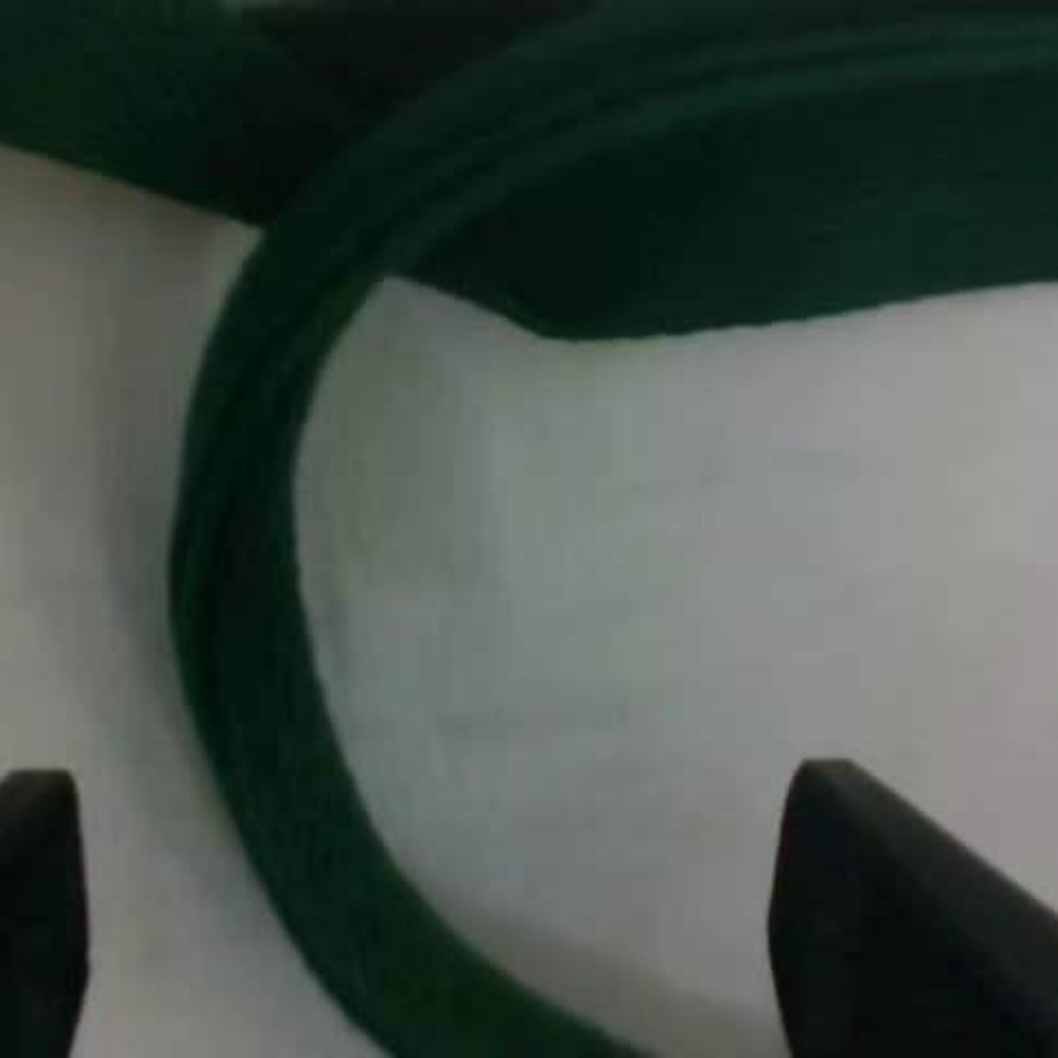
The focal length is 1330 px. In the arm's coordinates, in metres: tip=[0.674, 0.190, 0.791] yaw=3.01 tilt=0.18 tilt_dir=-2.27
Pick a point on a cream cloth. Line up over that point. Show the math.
Cream cloth: pixel (624, 594)
Going straight down, the gripper lands at: (385, 682)
Gap right in the image: about 0.030 m
Gap up in the image: about 0.010 m
Image right, in the arm's axes = (cos(yaw), sin(yaw)) = (cos(3.01), sin(3.01)) = (-0.991, 0.131)
Image up, in the arm's axes = (-sin(yaw), cos(yaw)) = (-0.131, -0.991)
Move = gap right * image right + gap up * image up = 0.030 * (-0.991, 0.131) + 0.010 * (-0.131, -0.991) = (-0.031, -0.006) m
Target = tip + move = (0.674, 0.190) + (-0.031, -0.006) = (0.643, 0.184) m
Length of the move = sqrt((-0.031)^2 + (-0.006)^2) = 0.032 m
Lined up already (within 0.02 m)? 0.032 >= 0.02, so no
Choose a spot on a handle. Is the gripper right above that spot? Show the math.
Handle: pixel (239, 638)
Going straight down, the gripper lands at: (385, 682)
Gap right in the image: about -0.018 m
Gap up in the image: about 0.007 m
Image right, in the arm's axes = (cos(yaw), sin(yaw)) = (cos(3.01), sin(3.01)) = (-0.991, 0.131)
Image up, in the arm's axes = (-sin(yaw), cos(yaw)) = (-0.131, -0.991)
Move = gap right * image right + gap up * image up = -0.018 * (-0.991, 0.131) + 0.007 * (-0.131, -0.991) = (0.017, -0.009) m
Target = tip + move = (0.674, 0.190) + (0.017, -0.009) = (0.691, 0.181) m
Length of the move = sqrt(0.017^2 + (-0.009)^2) = 0.019 m
Lined up (within 0.02 m)? 0.019 < 0.02, so yes
